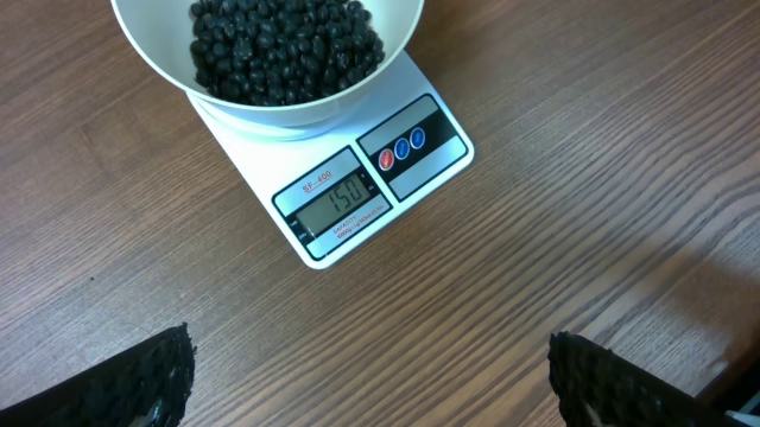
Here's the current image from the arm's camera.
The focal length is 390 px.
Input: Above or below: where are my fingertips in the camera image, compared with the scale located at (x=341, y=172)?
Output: In the camera image, the fingertips are below the scale located at (x=341, y=172).
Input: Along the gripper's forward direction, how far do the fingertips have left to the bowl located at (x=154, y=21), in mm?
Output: Around 173mm to go.
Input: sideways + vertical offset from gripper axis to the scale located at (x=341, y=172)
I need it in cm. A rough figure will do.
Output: Aligning the claw with the scale located at (x=341, y=172) in gripper coordinates takes 3cm to the left and 2cm down.
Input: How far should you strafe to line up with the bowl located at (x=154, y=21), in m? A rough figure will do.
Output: 0.13m to the left to line up with the bowl located at (x=154, y=21).
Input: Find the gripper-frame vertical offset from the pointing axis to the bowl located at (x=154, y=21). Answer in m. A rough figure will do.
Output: The up/down move of the end effector in its own frame that lines it up with the bowl located at (x=154, y=21) is 0.08m up.
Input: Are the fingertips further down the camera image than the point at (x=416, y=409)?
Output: No.
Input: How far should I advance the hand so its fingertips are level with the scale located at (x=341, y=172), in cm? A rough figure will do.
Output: 19cm.
